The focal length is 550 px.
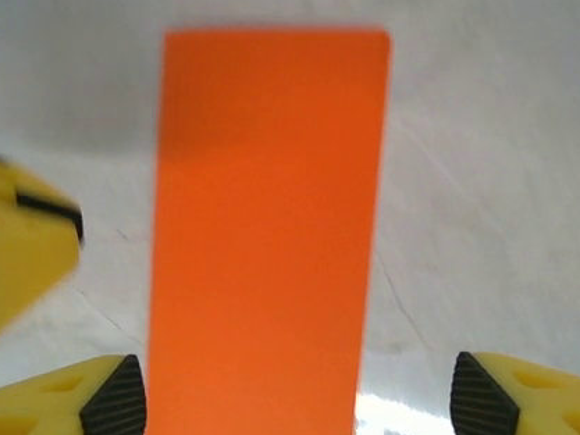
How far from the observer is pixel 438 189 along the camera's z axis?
180 mm

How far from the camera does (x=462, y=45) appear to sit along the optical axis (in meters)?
0.171

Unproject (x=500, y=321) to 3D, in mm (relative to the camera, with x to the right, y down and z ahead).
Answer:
(67, 33, 178)

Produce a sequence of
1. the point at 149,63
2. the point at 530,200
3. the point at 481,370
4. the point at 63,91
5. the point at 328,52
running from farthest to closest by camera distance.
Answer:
the point at 63,91 > the point at 149,63 > the point at 328,52 > the point at 530,200 > the point at 481,370

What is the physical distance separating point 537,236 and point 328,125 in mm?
78

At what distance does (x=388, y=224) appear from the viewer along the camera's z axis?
189 mm

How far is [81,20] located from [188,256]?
0.118 metres

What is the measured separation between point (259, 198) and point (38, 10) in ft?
0.479

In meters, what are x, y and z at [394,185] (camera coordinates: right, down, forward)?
(0.036, -0.011, 0.187)

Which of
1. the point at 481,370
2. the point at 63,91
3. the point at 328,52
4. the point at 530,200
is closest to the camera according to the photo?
the point at 481,370

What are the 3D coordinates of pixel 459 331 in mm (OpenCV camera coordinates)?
(56, 37, 184)

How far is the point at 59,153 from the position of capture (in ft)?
0.837

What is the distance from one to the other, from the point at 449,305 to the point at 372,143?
6.0 centimetres

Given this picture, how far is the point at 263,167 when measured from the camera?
20.8 centimetres

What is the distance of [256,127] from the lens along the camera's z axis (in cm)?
20.7

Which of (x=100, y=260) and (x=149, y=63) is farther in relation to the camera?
(x=100, y=260)

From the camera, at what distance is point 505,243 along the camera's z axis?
17.3 cm

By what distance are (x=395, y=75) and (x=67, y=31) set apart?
15.6 centimetres

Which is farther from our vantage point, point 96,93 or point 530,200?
point 96,93

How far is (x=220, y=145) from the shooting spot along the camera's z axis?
0.215m

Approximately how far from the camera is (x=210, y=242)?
0.732 feet

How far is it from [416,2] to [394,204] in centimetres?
6.8
